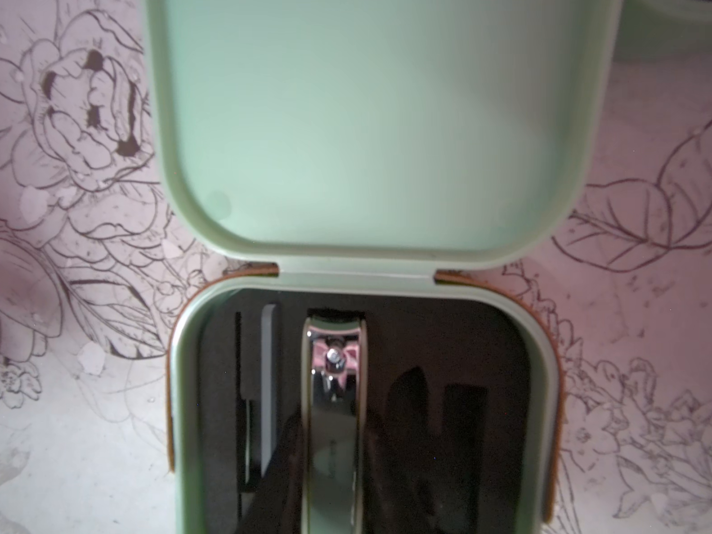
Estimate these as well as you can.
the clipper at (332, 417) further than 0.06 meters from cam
Yes.
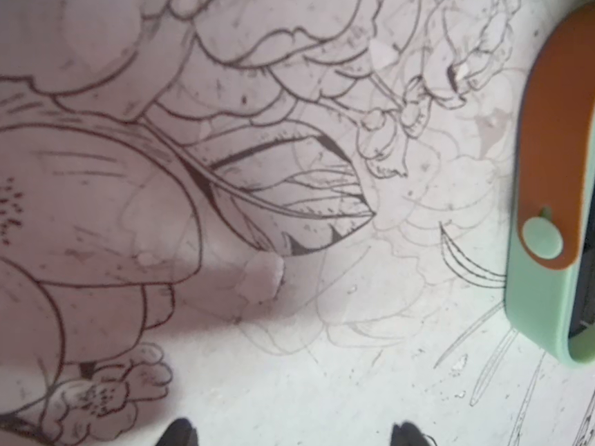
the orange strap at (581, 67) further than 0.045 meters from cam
Yes.
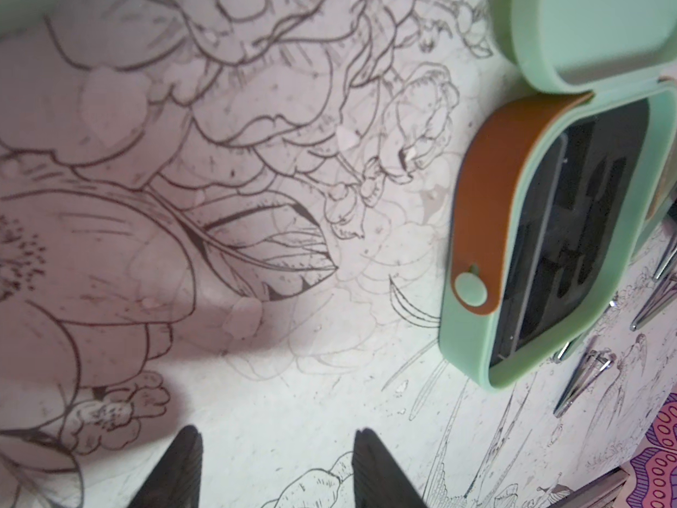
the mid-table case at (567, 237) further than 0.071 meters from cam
Yes.
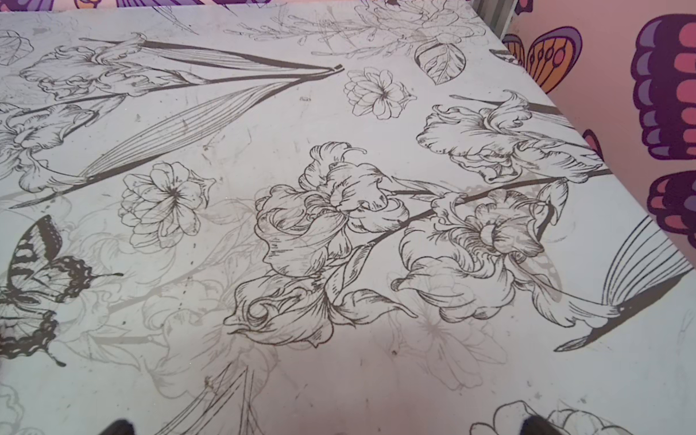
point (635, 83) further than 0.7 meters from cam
No.
